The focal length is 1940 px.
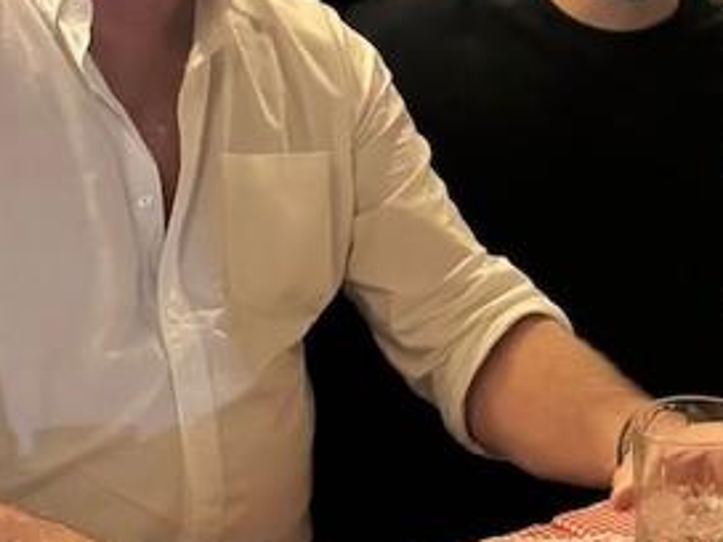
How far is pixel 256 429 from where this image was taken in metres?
1.80

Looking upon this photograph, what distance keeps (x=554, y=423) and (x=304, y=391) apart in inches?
10.3

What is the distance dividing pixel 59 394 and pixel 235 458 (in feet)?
0.59

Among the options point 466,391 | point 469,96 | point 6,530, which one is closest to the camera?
point 6,530

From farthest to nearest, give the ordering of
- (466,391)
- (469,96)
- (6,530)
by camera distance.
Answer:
(469,96)
(466,391)
(6,530)

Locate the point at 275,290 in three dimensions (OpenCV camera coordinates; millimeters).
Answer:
(-80, 18, 1819)

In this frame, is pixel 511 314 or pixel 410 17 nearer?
pixel 511 314

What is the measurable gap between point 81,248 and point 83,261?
0.04 ft

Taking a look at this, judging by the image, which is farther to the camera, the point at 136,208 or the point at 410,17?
the point at 410,17

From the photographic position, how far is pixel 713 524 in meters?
1.41

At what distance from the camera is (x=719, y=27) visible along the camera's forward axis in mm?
2316

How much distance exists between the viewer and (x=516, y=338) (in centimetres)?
184

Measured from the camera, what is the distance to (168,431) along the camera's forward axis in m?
1.74

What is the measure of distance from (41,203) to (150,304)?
0.13 m

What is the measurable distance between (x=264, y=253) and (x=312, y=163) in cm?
10

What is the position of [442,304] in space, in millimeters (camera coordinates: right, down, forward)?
(79, 32, 1883)

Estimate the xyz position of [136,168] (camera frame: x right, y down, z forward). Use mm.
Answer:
(-196, -90, 1714)

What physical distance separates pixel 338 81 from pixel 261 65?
84mm

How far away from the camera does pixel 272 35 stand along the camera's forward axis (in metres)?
1.89

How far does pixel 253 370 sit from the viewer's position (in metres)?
1.80

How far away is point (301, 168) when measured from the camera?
1840 mm

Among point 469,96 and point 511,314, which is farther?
point 469,96

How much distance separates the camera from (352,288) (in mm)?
1928
